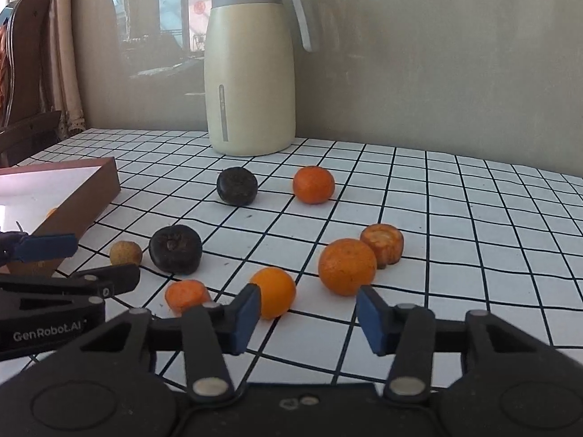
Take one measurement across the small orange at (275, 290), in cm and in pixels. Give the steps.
Real span ~ 3.1 cm
Edges: (267, 267), (283, 314)
Span in pixels = sqrt((283 - 267)**2 + (314 - 267)**2) = 50 px
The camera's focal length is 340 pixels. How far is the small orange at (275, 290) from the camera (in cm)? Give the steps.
Depth = focal length * real span / span in pixels = 340 * 3.1 / 50 = 21.1 cm
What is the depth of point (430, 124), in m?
0.489
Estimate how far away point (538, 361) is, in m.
0.056
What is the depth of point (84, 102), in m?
0.689
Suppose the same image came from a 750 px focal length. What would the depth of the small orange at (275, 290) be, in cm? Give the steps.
Depth = focal length * real span / span in pixels = 750 * 3.1 / 50 = 46.5 cm
